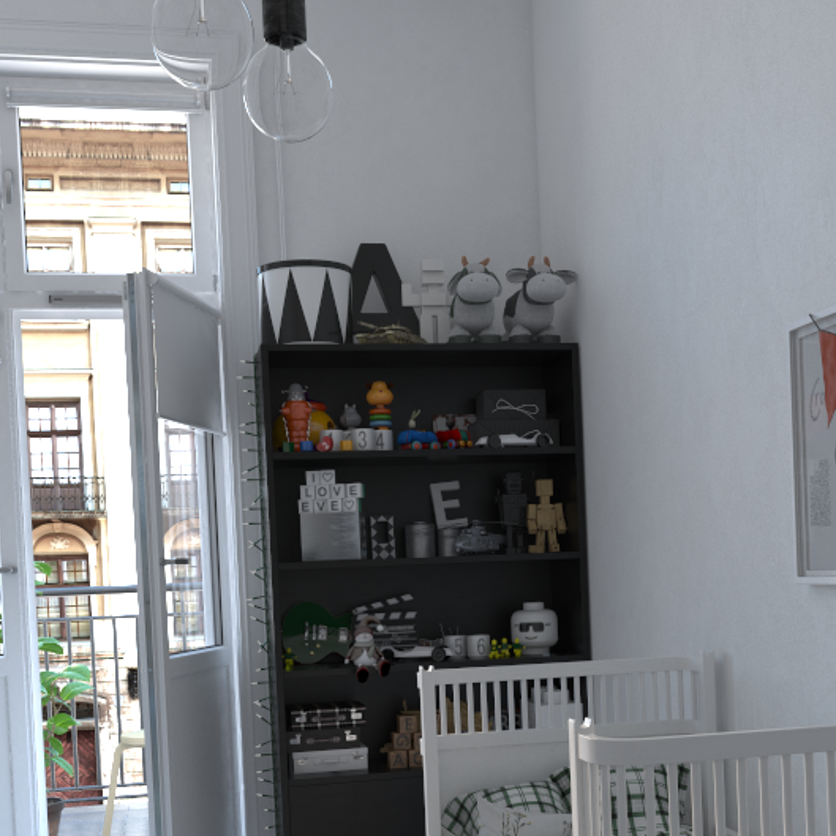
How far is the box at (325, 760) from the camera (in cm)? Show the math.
Endpoints: (292, 762), (368, 758)
True size ≈ 22.4 cm
Apparent size = sqrt((368 - 292)^2 + (762 - 758)^2) = 76 px
Focal length ≈ 1400 px
Distance = focal length * true size / apparent size = 1400 * 22.4 / 76 = 412.6 cm
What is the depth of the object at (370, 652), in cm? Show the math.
Endpoints: (370, 615), (382, 677)
True size ≈ 17.7 cm
Apparent size = sqrt((382 - 370)^2 + (677 - 615)^2) = 63 px
Distance = focal length * true size / apparent size = 1400 * 17.7 / 63 = 393.3 cm
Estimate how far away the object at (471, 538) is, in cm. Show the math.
Endpoints: (406, 540), (523, 534)
True size ≈ 34.6 cm
Apparent size = sqrt((523 - 406)^2 + (540 - 534)^2) = 117 px
Distance = focal length * true size / apparent size = 1400 * 34.6 / 117 = 414.0 cm
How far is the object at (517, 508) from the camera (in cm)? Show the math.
Endpoints: (518, 472), (508, 554)
True size ≈ 25.0 cm
Apparent size = sqrt((518 - 508)^2 + (554 - 472)^2) = 83 px
Distance = focal length * true size / apparent size = 1400 * 25.0 / 83 = 421.7 cm
